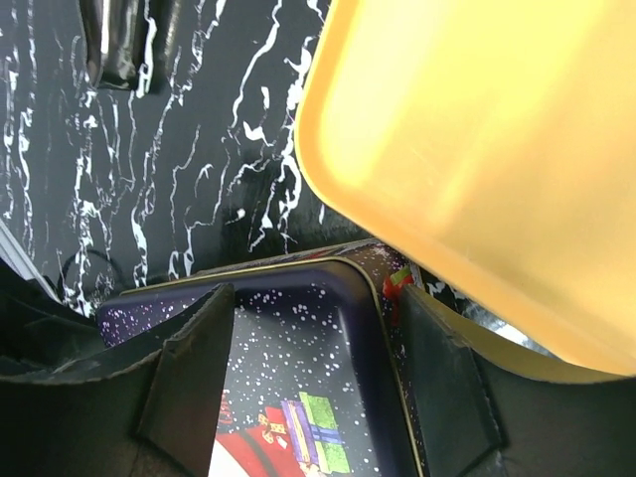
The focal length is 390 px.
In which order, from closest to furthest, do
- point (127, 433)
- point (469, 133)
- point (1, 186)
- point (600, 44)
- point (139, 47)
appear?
point (127, 433), point (600, 44), point (469, 133), point (139, 47), point (1, 186)

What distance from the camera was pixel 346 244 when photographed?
0.186 metres

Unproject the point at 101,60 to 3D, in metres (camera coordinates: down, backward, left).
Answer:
(-0.124, -0.261, 0.149)

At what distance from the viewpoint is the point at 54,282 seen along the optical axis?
435 millimetres

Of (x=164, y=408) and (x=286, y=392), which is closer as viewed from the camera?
(x=164, y=408)

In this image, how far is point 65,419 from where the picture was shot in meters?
0.052

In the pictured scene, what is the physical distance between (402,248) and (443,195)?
0.090 feet

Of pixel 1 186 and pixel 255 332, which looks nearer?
pixel 255 332

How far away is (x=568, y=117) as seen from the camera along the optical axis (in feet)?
0.421

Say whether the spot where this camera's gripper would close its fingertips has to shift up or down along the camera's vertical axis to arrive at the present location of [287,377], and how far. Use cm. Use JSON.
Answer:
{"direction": "down", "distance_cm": 3.0}

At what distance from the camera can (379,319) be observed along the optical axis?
0.126 m

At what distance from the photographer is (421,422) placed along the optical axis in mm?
120

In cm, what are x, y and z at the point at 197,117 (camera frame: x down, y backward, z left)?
(-7.7, -24.0, 7.7)

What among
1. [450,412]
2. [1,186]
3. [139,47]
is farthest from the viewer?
[1,186]

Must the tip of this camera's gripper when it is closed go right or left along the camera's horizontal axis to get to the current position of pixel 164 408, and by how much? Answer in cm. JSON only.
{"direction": "left", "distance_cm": 3.1}

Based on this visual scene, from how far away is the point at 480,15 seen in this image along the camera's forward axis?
0.137 meters

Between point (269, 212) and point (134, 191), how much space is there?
0.465 feet

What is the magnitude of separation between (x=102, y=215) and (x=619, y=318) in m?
0.360

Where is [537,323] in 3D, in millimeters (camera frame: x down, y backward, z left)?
(30, -144, -80)

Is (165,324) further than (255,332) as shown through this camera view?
No

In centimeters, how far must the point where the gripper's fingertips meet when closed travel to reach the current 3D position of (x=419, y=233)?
5.2

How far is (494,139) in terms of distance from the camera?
0.143 metres

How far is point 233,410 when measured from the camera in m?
0.167

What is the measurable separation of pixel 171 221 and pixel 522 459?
261 millimetres

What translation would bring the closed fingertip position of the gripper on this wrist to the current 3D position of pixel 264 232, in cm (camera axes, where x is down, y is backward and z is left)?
(-2.6, -7.6, 3.1)

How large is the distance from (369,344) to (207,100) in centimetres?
18.1

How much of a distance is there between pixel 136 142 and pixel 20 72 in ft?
0.679
